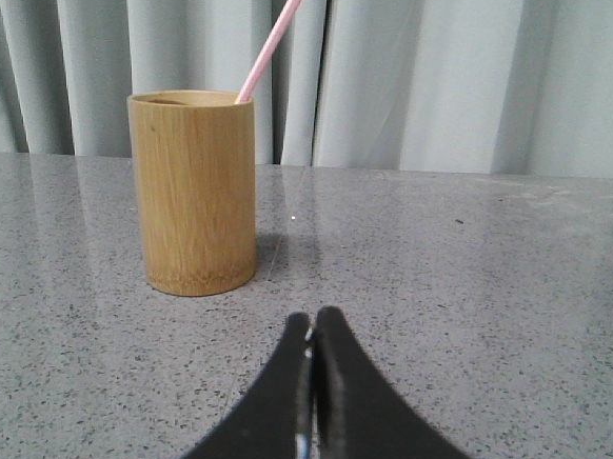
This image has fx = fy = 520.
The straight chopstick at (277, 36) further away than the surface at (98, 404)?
yes

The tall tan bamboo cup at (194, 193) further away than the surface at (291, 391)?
yes

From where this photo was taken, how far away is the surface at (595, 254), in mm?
around 440 millimeters

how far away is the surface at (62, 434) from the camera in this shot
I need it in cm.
around 23.8 centimeters

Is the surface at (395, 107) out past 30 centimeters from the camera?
yes

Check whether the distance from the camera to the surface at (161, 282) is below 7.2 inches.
no

